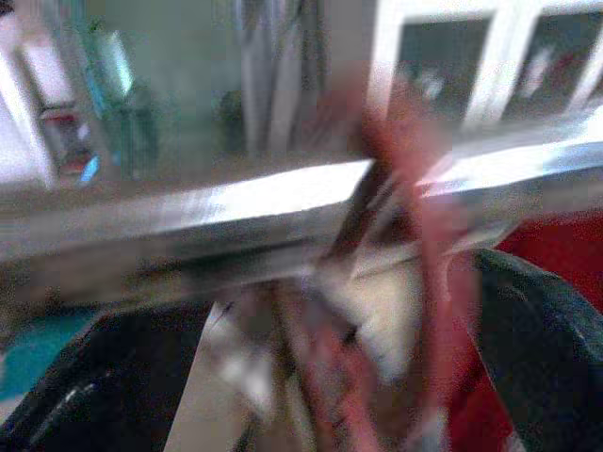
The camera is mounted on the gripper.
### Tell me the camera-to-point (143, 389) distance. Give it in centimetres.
6.9

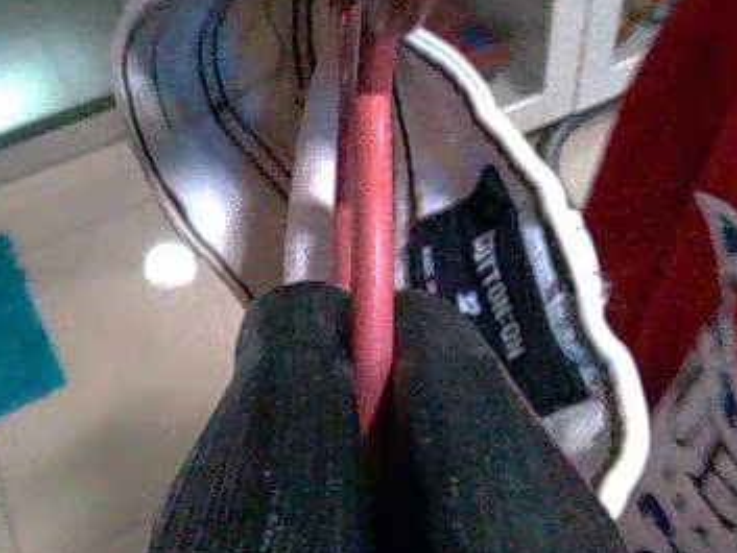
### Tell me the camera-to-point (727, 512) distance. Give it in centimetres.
36.5

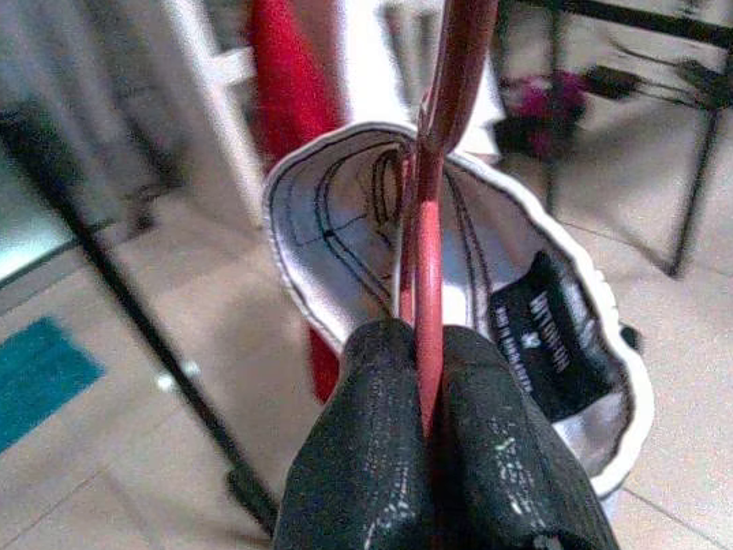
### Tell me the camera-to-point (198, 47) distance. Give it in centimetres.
111.8

